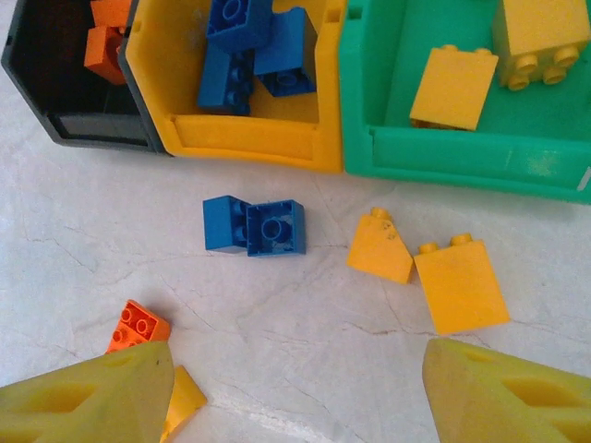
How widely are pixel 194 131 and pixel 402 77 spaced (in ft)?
0.424

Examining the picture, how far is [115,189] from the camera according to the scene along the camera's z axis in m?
0.299

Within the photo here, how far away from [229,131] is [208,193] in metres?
0.067

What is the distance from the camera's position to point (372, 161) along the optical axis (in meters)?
0.182

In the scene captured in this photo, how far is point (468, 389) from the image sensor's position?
7.1 centimetres

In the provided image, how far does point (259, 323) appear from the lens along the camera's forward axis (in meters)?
0.235

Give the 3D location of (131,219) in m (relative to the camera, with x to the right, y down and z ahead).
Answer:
(-0.127, -0.003, 0.288)

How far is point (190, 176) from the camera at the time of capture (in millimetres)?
273

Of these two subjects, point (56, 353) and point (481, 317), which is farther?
point (56, 353)

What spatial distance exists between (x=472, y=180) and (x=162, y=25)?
187mm

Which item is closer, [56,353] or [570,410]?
[570,410]

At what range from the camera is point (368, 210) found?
22.0 cm

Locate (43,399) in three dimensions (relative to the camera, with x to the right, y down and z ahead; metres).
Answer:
(-0.047, 0.033, 0.068)

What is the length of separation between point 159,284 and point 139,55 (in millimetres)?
156

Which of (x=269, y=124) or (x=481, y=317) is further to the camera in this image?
(x=269, y=124)

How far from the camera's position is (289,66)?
21.1 cm

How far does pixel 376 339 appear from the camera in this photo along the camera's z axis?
0.207 meters

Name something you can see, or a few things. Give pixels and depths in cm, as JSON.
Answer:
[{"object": "black container", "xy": [55, 101], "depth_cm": 27.6}]
